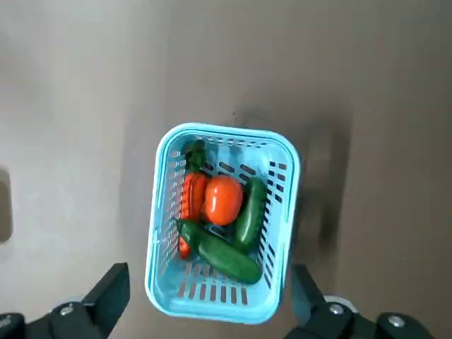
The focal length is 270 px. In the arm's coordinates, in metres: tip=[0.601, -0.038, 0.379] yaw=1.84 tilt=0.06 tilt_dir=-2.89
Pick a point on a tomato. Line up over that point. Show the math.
Tomato: pixel (224, 199)
Going straight down, the gripper lands at: (222, 193)
Offset right in the image ≈ 0.003 m
Offset up in the image ≈ -0.011 m
Image right, in the arm's axes = (cos(yaw), sin(yaw)) = (cos(1.84), sin(1.84)) = (-0.266, 0.964)
Image up, in the arm's axes = (-sin(yaw), cos(yaw)) = (-0.964, -0.266)
Move = offset right × image right + offset up × image up = 0.003 × (-0.266, 0.964) + (-0.011) × (-0.964, -0.266) = (0.010, 0.006) m
Goal = tip + move = (0.601, -0.038) + (0.010, 0.006) = (0.611, -0.032) m
Distance to move = √(0.010² + 0.006²) = 0.012 m
Lined up to begin with (within 0.02 m)? 0.012 < 0.02, so yes
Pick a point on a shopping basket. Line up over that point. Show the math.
Shopping basket: pixel (282, 211)
Going straight down, the gripper lands at: (222, 193)
Offset right in the image ≈ 0.089 m
Offset up in the image ≈ -0.019 m
Image right, in the arm's axes = (cos(yaw), sin(yaw)) = (cos(1.84), sin(1.84)) = (-0.266, 0.964)
Image up, in the arm's axes = (-sin(yaw), cos(yaw)) = (-0.964, -0.266)
Move = offset right × image right + offset up × image up = 0.089 × (-0.266, 0.964) + (-0.019) × (-0.964, -0.266) = (-0.005, 0.091) m
Goal = tip + move = (0.601, -0.038) + (-0.005, 0.091) = (0.596, 0.053) m
Distance to move = √((-0.005)² + 0.091²) = 0.091 m
Lined up to begin with (within 0.02 m)? 0.091 ≥ 0.02, so no
